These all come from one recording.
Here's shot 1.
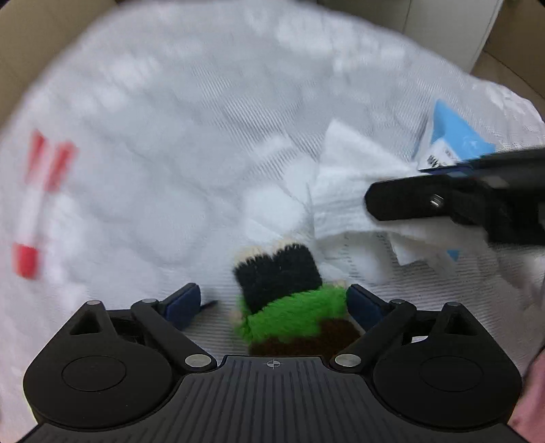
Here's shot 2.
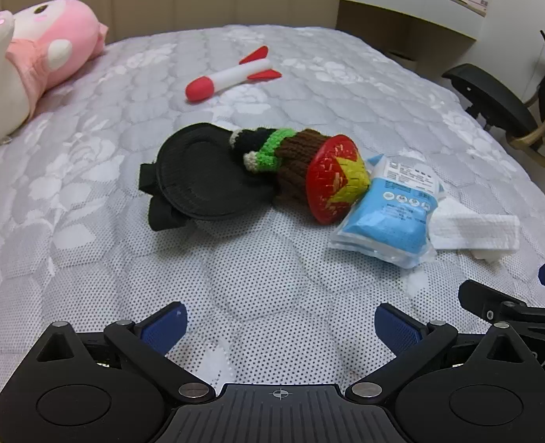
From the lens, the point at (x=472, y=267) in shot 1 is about 6.1 inches away.
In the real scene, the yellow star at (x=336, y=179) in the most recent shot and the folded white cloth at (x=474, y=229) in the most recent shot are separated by 5.7 inches, point to point.
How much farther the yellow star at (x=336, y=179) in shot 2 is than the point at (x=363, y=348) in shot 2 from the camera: 1.5 inches.
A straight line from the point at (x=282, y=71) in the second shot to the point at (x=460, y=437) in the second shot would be 21.7 inches long.
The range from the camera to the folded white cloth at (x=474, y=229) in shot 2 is 9.0 inches.
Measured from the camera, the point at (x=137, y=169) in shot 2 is 11.4 inches away.
